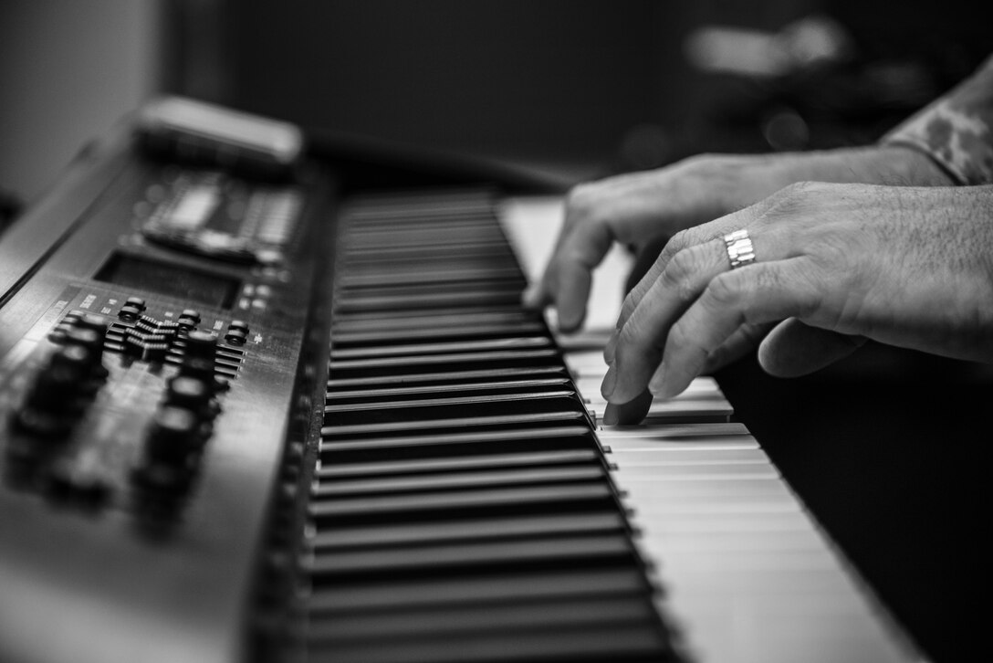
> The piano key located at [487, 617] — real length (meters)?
0.092 m.
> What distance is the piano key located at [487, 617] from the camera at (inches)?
16.1 in.
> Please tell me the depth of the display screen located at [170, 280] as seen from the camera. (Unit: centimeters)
58.5 cm.
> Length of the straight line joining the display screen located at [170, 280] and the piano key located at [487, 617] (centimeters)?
23.6 cm.
